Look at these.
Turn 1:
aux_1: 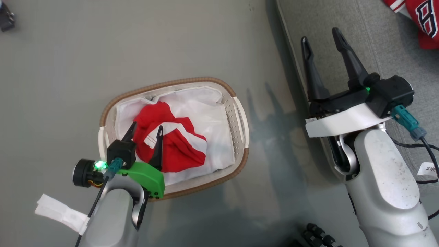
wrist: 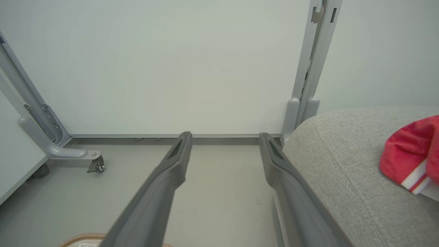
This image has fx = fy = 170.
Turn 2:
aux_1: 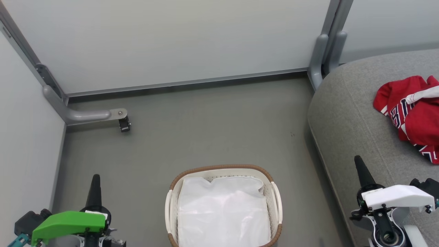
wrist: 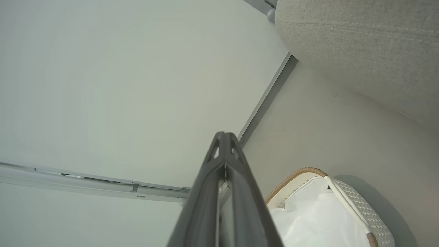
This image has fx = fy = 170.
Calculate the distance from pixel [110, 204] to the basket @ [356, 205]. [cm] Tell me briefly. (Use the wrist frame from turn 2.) About 84.0 cm apart.
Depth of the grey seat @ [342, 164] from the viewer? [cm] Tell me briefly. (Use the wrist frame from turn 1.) It's 22.6 cm away.
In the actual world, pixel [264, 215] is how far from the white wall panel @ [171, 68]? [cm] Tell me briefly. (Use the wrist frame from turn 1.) About 52.9 cm apart.
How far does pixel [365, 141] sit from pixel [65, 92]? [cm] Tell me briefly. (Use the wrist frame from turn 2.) About 96.4 cm apart.
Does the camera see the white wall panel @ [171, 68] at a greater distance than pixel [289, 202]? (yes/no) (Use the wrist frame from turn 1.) Yes.
